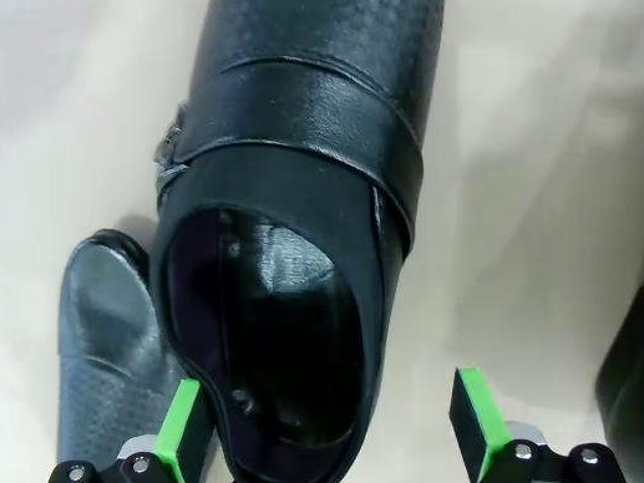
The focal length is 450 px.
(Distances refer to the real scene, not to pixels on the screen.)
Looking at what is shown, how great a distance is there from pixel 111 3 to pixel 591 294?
260 millimetres

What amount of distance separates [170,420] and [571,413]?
19.8 cm

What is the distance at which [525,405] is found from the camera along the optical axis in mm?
204

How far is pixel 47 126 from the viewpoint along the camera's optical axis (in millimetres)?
205

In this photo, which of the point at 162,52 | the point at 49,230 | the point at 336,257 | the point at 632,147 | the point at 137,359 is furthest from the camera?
the point at 49,230

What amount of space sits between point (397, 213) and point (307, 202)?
0.029m

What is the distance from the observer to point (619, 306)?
17.7 centimetres

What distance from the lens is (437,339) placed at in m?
0.201

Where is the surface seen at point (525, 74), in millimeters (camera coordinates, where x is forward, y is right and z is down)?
(156, 79, -66)

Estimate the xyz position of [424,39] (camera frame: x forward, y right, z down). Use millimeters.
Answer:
(118, 29, -58)

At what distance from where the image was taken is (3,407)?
0.307 m

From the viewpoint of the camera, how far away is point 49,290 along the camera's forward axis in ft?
0.796

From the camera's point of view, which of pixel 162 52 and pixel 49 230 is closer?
pixel 162 52

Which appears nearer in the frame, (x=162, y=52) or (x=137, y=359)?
(x=162, y=52)

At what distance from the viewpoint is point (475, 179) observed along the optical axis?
0.573ft

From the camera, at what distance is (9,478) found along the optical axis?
0.360 m

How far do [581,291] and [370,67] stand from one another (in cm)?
14.4
